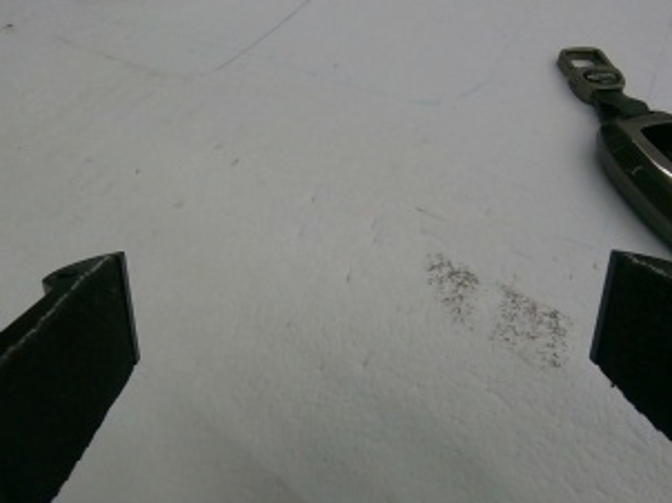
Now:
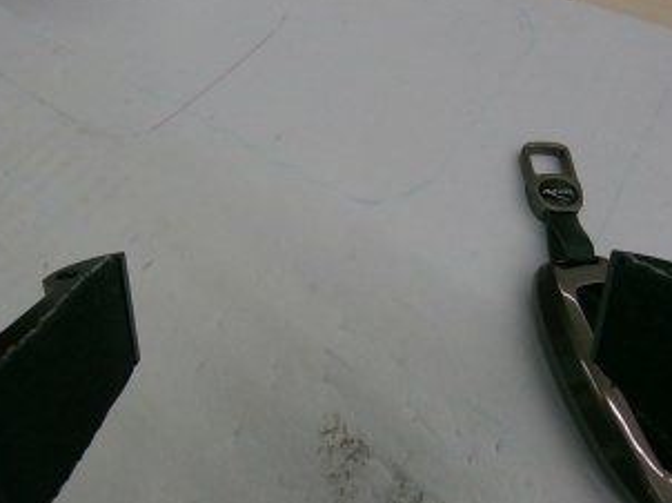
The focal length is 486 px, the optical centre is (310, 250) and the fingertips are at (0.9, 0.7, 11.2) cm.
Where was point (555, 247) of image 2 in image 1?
[609, 112]
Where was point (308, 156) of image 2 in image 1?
[366, 76]
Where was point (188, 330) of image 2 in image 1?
[284, 205]
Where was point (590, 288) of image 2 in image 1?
[652, 129]
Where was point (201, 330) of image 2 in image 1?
[296, 204]
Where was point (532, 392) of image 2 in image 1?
[615, 223]
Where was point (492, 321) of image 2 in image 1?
[565, 175]
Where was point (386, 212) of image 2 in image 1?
[447, 108]
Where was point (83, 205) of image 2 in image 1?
[164, 126]
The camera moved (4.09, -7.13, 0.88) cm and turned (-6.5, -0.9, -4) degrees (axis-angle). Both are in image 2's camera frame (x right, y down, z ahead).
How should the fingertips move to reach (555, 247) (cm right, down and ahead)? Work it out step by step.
In image 1: (609, 112)
Lens distortion: small
Corrected for the turn = (609, 112) rotated by (6.5, 0.9, 4) degrees = (643, 71)
Parallax in y = 71 - 247 = -176 px
Pixels from centre = 71 - 250 = -179 px
Depth = (focal length · move down - pixels from centre · move ahead) / parallax = (486 · (-7.13) - (-179) · 0.88) / (-176) = (-3465.18 - (-157.52)) / (-176) = -3307.66 / (-176) = 18.8 cm
Right of the camera = (x - centre x) · depth / focal length = (555 - 310) · 18.8 / 486 = 9.5 cm
Down from the camera = (y - centre y) · depth / focal length = (247 - 250) · 18.8 / 486 = -0.1 cm
From the fingertips = (right, down, depth) - fingertips = (9.5, -0.1, 18.8) - (0.9, 0.7, 11.2) = (8.6, -0.8, 7.6) cm
Would closing now pinch that exact spot? no
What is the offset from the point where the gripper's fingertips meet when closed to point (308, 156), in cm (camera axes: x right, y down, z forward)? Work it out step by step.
In image 1: (366, 76)
Lens distortion: small
Corrected for the turn = (366, 76) rotated by (6.5, 0.9, 4) degrees = (391, 15)
Parallax in y = 15 - 156 = -141 px
Pixels from centre = 15 - 250 = -235 px
Depth = (focal length · move down - pixels from centre · move ahead) / parallax = (486 · (-7.13) - (-235) · 0.88) / (-141) = (-3465.18 - (-206.8)) / (-141) = -3258.38 / (-141) = 23.1 cm
Right of the camera = (x - centre x) · depth / focal length = (308 - 310) · 23.1 / 486 = -0.1 cm
Down from the camera = (y - centre y) · depth / focal length = (156 - 250) · 23.1 / 486 = -4.5 cm
From the fingertips = (right, down, depth) - fingertips = (-0.1, -4.5, 23.1) - (0.9, 0.7, 11.2) = (-1.0, -5.2, 11.9) cm
Would closing now pinch that exact spot? no
